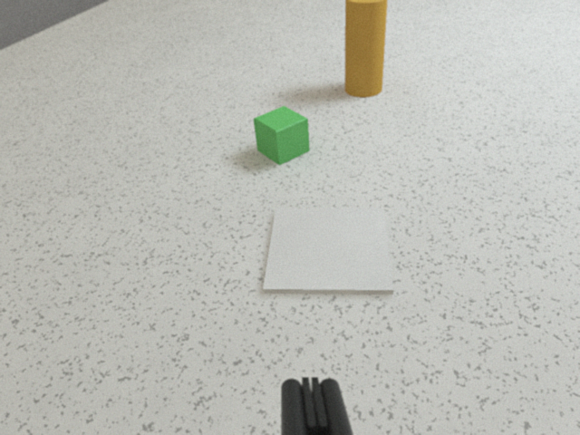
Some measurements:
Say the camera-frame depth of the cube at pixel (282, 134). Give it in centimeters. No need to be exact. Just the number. 33
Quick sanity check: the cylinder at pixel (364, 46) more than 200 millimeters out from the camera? yep
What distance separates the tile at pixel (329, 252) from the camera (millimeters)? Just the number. 264
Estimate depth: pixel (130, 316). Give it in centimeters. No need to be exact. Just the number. 24
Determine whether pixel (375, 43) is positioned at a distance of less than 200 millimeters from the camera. nope
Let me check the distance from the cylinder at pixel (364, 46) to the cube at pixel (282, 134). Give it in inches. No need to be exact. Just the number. 5
